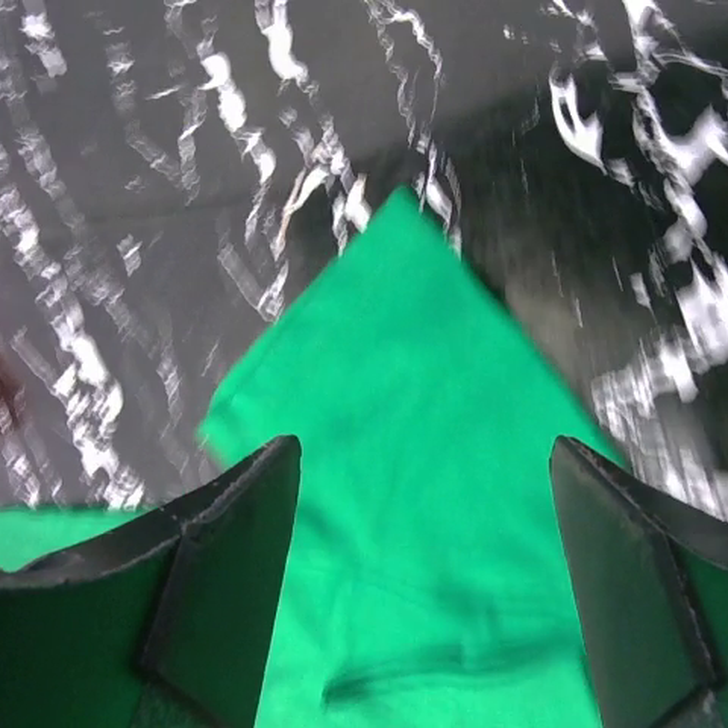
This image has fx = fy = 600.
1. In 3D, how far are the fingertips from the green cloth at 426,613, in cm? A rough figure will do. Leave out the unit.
17
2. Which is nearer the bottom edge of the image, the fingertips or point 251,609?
point 251,609
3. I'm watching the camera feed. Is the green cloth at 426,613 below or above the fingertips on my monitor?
below
